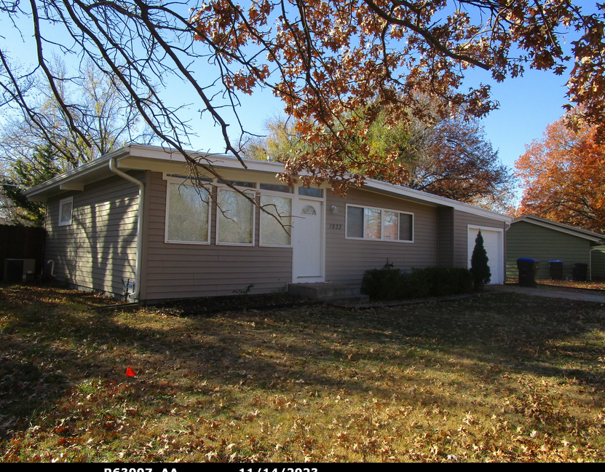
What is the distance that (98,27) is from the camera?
4.17 meters

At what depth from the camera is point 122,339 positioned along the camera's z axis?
234 inches

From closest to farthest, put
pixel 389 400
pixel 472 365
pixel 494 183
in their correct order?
1. pixel 389 400
2. pixel 472 365
3. pixel 494 183

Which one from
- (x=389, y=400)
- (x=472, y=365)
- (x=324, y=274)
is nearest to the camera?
(x=389, y=400)

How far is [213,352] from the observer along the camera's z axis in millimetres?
5432

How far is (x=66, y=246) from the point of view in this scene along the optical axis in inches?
492

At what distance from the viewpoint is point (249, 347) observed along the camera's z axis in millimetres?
5676

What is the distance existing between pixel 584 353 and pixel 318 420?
4481 millimetres

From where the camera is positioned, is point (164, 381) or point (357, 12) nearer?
point (164, 381)

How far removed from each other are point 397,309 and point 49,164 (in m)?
15.6

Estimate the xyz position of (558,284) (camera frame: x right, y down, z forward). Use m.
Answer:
(10.27, 1.94, 17.18)

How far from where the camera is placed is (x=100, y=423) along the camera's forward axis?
3336 millimetres

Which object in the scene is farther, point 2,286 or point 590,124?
point 2,286

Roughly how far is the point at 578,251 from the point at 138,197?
20.2 metres

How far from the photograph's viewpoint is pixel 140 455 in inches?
112

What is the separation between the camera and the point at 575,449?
3.02 meters

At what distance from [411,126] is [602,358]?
18.3 metres

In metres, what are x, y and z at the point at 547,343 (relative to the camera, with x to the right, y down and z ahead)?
(3.68, 1.61, 6.42)

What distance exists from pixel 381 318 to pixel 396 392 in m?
3.98

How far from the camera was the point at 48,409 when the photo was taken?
3.61 meters

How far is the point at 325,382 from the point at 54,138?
4.15 m

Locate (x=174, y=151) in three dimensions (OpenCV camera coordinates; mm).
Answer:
(-2342, -1551, 7849)

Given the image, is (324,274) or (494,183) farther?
(494,183)
